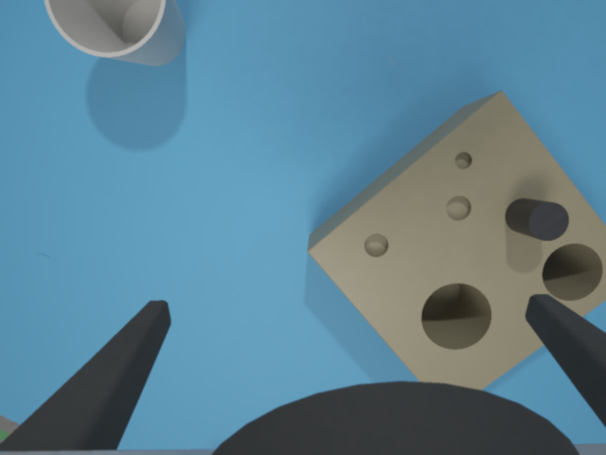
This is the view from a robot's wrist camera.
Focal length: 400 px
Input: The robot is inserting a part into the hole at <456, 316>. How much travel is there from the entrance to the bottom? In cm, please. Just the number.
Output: 4.3
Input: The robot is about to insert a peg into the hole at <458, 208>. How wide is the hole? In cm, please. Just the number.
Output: 1.1
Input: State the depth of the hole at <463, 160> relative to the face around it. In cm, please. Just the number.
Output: 0.4
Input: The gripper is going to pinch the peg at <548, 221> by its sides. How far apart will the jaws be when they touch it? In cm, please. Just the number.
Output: 1.6
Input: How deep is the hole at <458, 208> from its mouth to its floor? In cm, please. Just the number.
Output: 0.4
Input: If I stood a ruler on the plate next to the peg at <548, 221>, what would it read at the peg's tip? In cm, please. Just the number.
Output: 2.1
